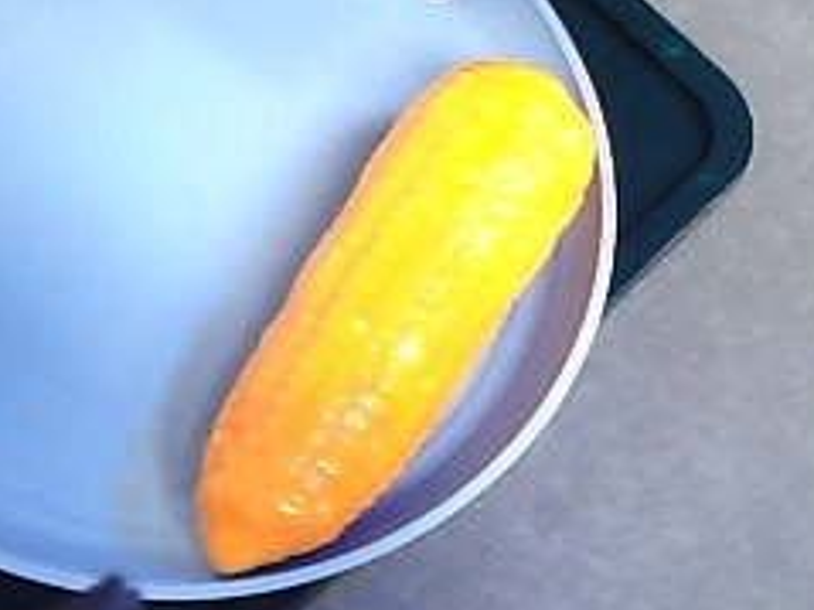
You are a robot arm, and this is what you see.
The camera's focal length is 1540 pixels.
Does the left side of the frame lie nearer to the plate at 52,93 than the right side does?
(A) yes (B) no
(A) yes
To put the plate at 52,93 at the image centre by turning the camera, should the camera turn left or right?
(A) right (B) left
(B) left
